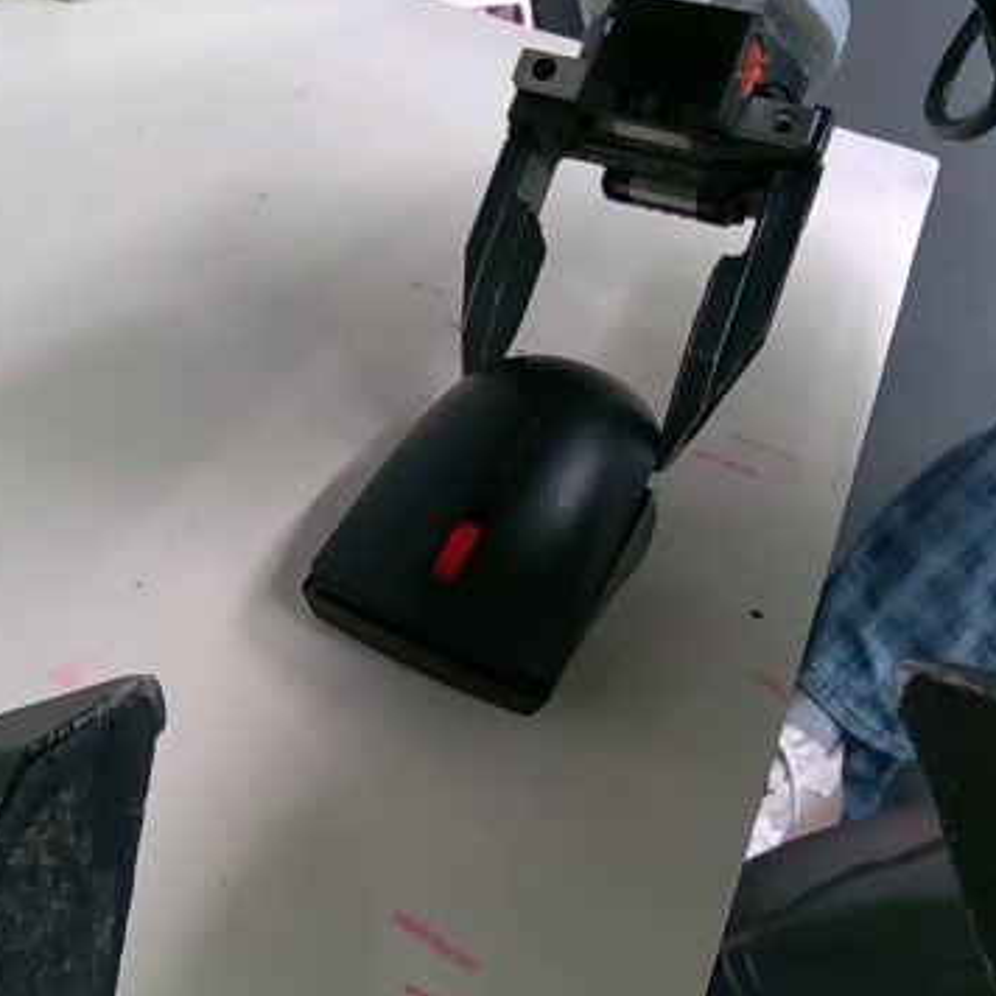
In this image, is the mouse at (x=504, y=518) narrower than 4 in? yes
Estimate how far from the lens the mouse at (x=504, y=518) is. 9.5 in
